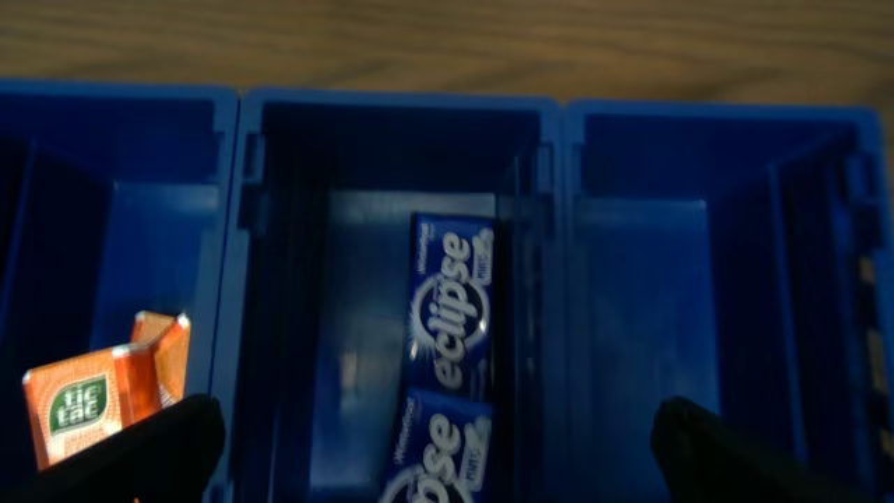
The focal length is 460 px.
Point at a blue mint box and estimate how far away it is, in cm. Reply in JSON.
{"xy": [451, 292], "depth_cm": 18.7}
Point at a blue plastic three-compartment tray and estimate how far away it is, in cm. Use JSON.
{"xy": [271, 168], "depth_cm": 14.6}
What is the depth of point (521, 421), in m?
0.151
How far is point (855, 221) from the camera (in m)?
0.143
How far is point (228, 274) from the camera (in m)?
0.131
